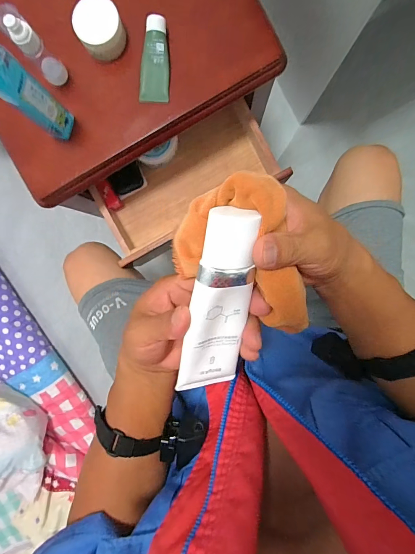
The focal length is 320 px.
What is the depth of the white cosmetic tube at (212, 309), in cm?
26.1
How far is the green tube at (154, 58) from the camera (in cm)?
47.7
